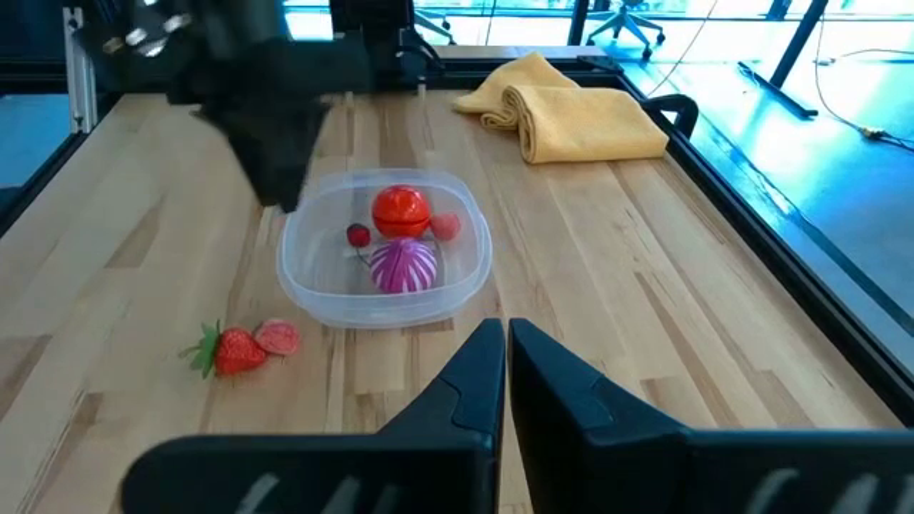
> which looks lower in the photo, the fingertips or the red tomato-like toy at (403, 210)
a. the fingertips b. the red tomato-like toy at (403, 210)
a.
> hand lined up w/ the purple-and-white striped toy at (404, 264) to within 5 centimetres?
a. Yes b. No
b.
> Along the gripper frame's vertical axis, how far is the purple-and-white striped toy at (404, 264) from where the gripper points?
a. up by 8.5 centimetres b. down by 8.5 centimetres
b.
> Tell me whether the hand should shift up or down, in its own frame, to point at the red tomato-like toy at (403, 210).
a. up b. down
b.
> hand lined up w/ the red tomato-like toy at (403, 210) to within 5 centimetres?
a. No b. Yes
a.
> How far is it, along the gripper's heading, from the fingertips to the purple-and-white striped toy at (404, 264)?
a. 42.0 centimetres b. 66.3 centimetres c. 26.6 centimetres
c.
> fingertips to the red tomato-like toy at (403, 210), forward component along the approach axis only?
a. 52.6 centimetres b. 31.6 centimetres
b.
